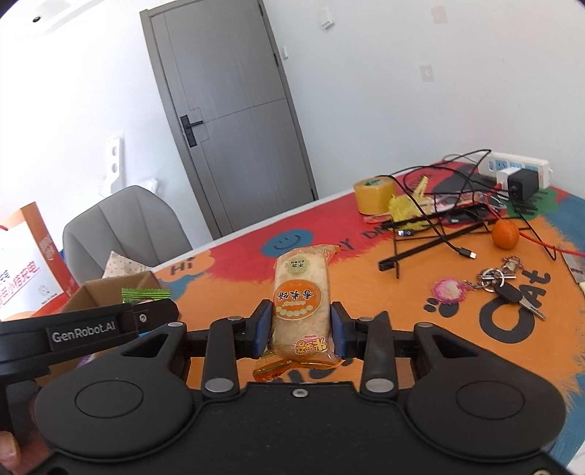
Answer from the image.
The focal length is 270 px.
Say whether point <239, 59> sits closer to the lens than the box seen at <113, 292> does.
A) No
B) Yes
A
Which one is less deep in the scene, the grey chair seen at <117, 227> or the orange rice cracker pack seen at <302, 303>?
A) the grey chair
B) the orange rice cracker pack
B
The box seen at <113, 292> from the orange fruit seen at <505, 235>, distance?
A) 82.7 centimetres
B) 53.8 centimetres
B
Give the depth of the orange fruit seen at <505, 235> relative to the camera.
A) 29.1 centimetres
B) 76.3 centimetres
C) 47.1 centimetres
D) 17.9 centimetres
A
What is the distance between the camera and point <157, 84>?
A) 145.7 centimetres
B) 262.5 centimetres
A
